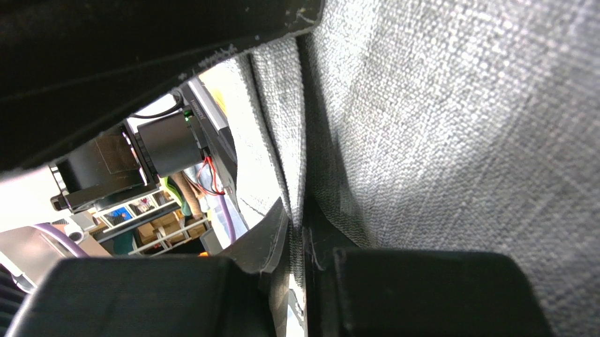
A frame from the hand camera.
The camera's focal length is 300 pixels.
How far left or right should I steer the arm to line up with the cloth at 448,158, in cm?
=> 3.3 to the right
